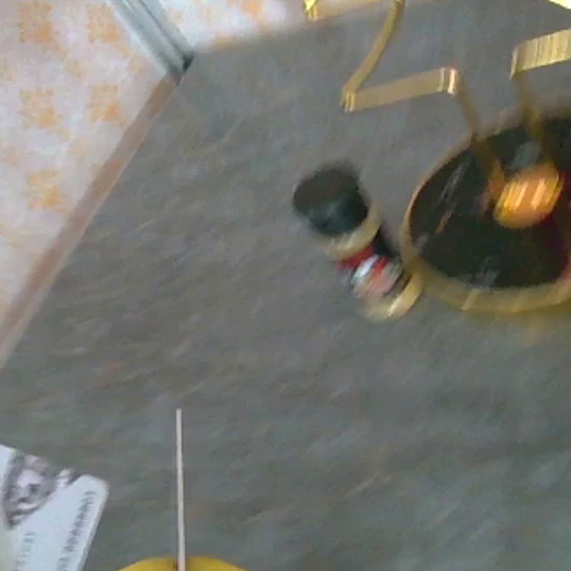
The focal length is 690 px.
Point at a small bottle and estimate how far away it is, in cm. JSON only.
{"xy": [330, 200], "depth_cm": 38.5}
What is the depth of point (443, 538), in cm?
34.9
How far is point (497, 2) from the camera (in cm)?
56.4
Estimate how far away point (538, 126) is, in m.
0.44
